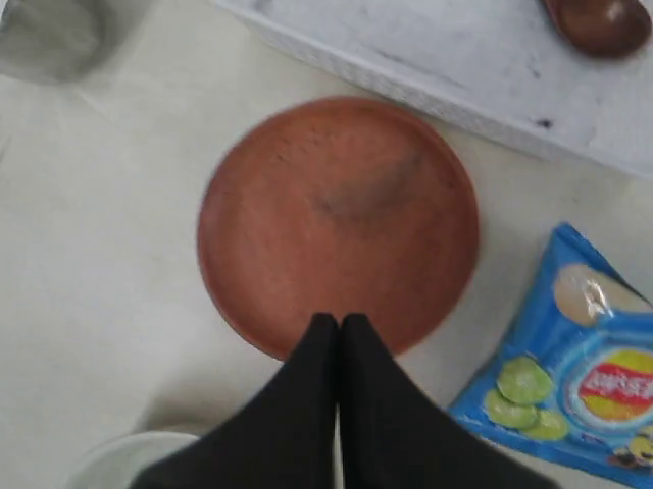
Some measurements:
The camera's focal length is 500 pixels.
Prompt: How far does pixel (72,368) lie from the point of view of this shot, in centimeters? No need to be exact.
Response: 31 cm

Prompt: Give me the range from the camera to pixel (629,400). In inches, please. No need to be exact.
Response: 10 in

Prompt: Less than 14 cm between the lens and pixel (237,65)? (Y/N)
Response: N

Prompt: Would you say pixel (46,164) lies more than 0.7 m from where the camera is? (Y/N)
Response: N

